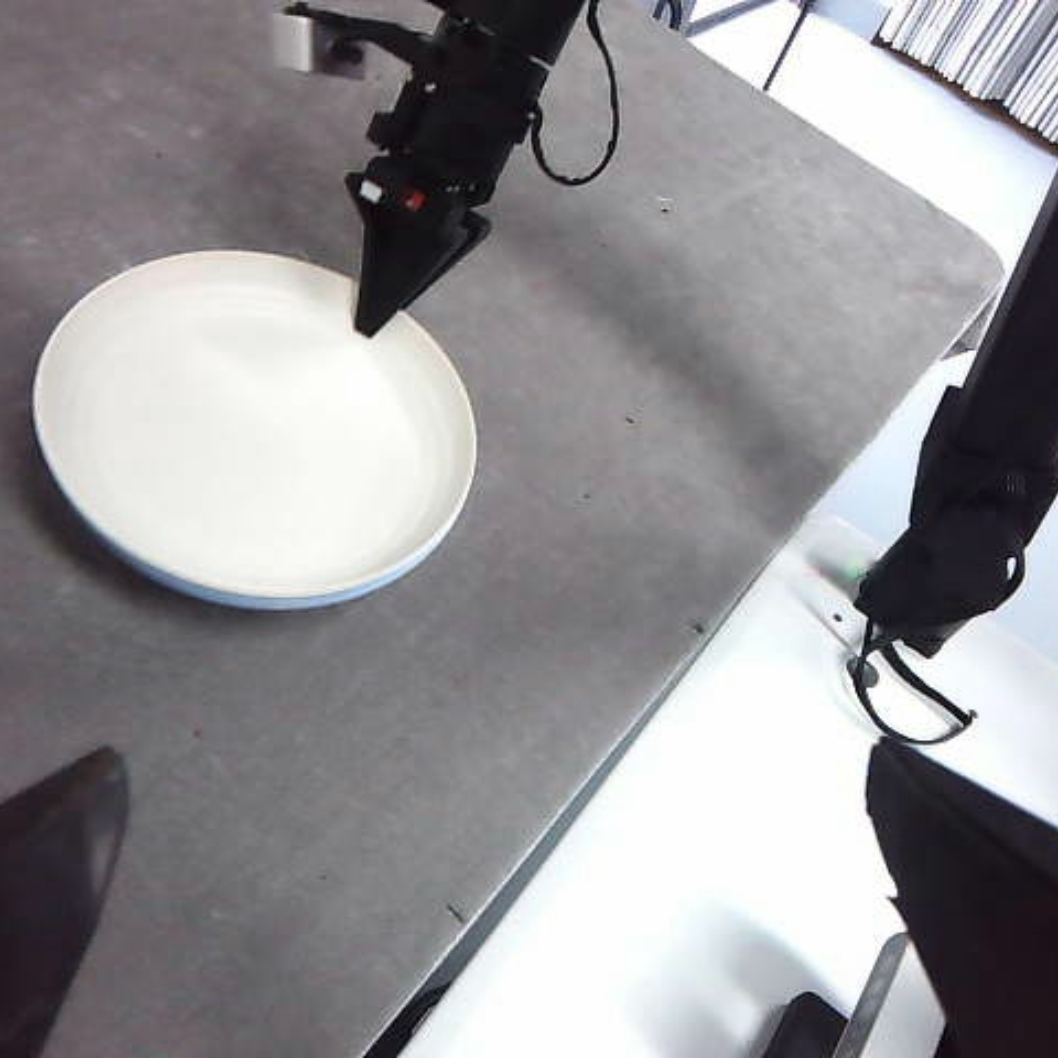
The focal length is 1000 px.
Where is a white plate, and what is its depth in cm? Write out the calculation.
Position in the image: (267, 457)
Opposite edges: (38, 369), (466, 491)
Size in pixels = √((466 - 38)² + (491 - 369)²) = 445 px
Actual size ≈ 21.9 cm
Distance from the camera = focal length · actual size / size in pixels = 1000 · 21.9 / 445 = 49.2 cm
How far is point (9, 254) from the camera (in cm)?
60.0
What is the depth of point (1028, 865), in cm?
8.9
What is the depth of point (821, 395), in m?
0.74
